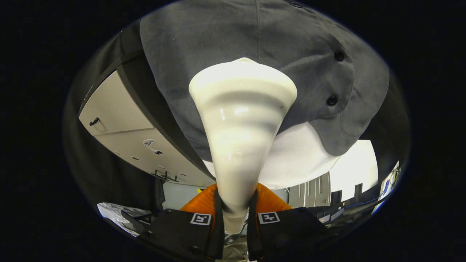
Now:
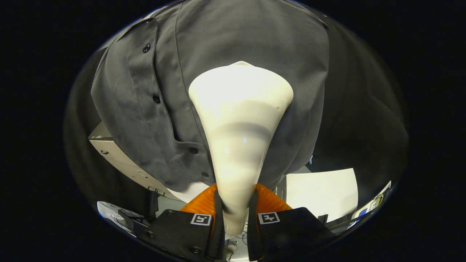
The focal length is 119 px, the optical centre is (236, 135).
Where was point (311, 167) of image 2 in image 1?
hidden
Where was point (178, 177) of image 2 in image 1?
hidden
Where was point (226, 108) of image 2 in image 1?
moved
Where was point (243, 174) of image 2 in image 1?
moved
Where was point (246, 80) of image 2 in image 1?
moved
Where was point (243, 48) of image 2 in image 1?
moved
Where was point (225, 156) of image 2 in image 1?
moved
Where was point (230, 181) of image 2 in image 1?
moved
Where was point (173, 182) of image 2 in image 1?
hidden
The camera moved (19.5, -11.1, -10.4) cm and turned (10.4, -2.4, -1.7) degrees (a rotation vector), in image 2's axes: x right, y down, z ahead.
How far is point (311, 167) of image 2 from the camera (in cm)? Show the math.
Match in image 1: hidden, so can't triangulate
Depth ≈ 107.1 cm
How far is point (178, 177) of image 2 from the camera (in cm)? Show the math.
Match in image 1: hidden, so can't triangulate
Depth ≈ 26.6 cm
